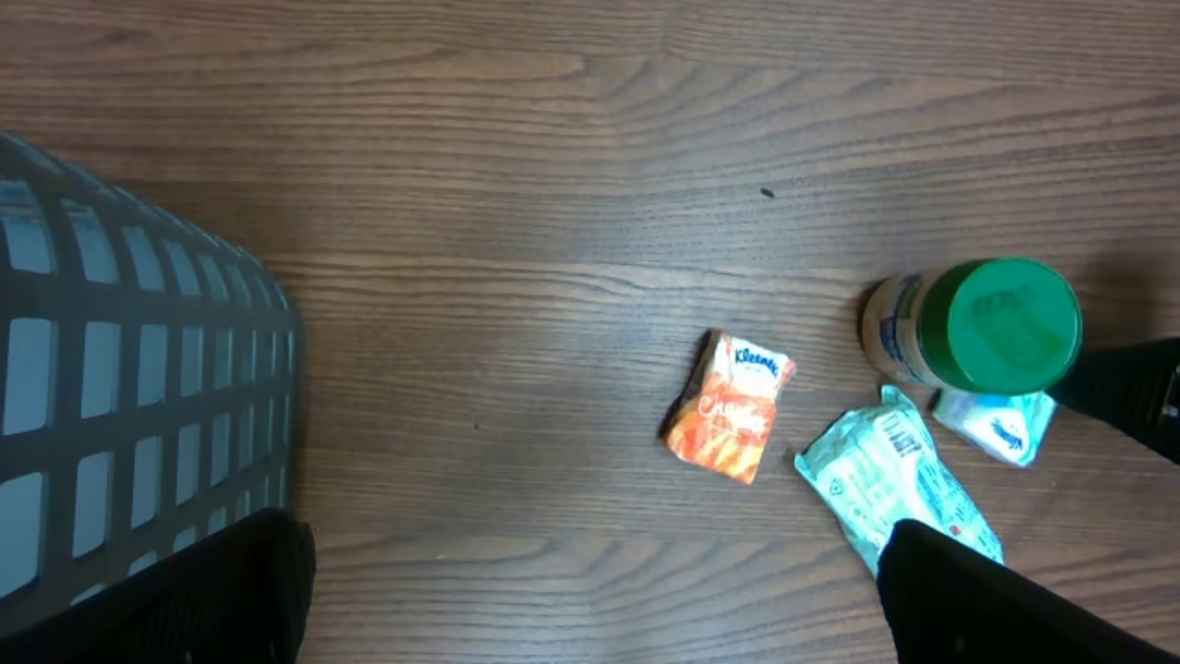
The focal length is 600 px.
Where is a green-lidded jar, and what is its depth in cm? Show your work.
Location: (972, 323)
Endpoints: (971, 262), (971, 391)
Apparent span = 391 - 262 = 129 px
Physical span ≈ 6.1 cm
Distance from the camera = focal length × physical span / apparent span = 600 × 6.1 / 129 = 28.4 cm
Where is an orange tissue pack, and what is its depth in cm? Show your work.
Location: (723, 421)
Endpoints: (705, 467), (751, 344)
Apparent span = √((751 - 705)² + (467 - 344)²) = 131 px
Physical span ≈ 7.2 cm
Distance from the camera = focal length × physical span / apparent span = 600 × 7.2 / 131 = 33.0 cm
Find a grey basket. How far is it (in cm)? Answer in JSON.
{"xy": [153, 331], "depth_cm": 19.2}
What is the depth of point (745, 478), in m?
0.332
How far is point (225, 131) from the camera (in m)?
0.345
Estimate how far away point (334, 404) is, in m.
0.349
